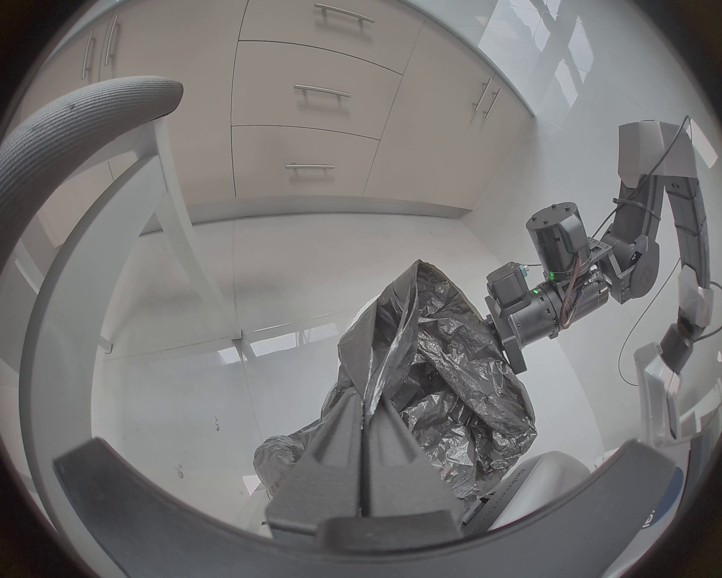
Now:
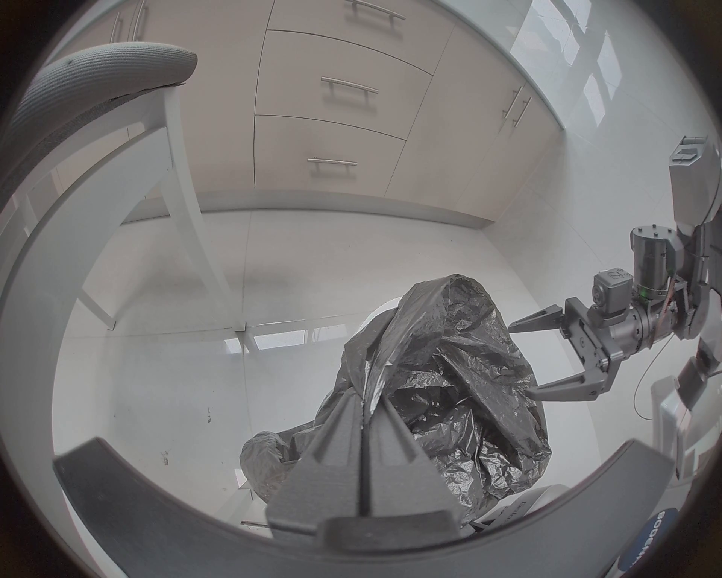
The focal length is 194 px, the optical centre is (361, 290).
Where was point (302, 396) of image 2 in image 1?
[303, 394]
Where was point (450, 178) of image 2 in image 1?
[425, 172]
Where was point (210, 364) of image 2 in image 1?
[212, 374]
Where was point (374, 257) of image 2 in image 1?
[357, 255]
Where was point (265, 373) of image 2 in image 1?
[266, 376]
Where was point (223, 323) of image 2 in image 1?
[220, 333]
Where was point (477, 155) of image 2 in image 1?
[449, 148]
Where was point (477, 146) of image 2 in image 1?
[449, 140]
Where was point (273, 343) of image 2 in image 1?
[268, 348]
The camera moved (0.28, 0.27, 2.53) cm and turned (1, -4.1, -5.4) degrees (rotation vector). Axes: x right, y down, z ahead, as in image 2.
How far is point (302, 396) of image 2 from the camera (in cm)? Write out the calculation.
Same point in image 1: (303, 394)
Lens distortion: too large to triangulate
Depth ≈ 34.7 cm
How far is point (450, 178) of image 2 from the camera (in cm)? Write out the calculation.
Same point in image 1: (425, 172)
Lens distortion: too large to triangulate
Depth ≈ 68.3 cm
